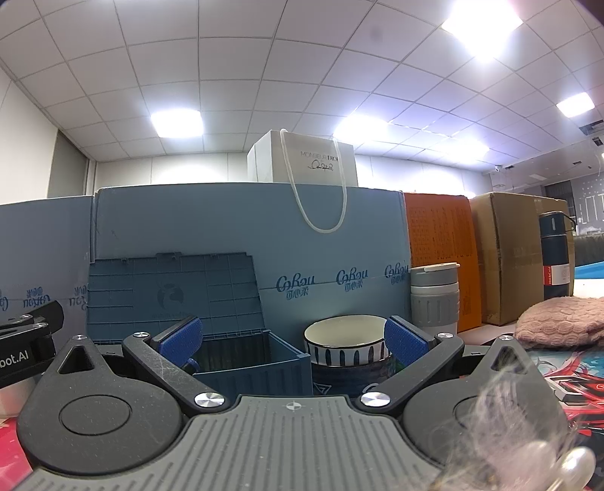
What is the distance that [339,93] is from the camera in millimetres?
2638

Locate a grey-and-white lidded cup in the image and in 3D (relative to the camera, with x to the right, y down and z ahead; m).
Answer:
(434, 298), at (0.209, 0.070, 0.371)

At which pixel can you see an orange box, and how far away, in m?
(441, 230), 0.499 m

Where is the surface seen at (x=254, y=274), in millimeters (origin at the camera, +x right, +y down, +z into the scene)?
(-44, 28, 331)

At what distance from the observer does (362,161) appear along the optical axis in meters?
4.339

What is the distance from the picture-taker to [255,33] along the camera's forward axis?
5.478 ft

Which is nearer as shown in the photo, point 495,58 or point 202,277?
point 202,277

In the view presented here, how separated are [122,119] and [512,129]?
5323mm

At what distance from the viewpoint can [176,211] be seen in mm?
321

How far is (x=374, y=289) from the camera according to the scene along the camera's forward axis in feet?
1.334

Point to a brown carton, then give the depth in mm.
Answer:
[517, 257], 458 mm

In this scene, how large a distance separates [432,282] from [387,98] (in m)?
3.035

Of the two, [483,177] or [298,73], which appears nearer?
[298,73]

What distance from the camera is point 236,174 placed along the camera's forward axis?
395.0 cm

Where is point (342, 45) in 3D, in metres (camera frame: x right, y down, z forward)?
(0.420, -1.706, 1.864)

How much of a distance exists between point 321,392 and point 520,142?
212.02 inches

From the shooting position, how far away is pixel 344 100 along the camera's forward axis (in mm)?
2802

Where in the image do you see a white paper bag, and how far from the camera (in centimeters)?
(306, 162), 40.8 centimeters

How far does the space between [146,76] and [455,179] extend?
5396 mm

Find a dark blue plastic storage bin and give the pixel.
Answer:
(249, 363)

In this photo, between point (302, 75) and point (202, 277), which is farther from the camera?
point (302, 75)

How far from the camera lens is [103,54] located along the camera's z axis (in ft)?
4.852

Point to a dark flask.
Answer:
(557, 257)
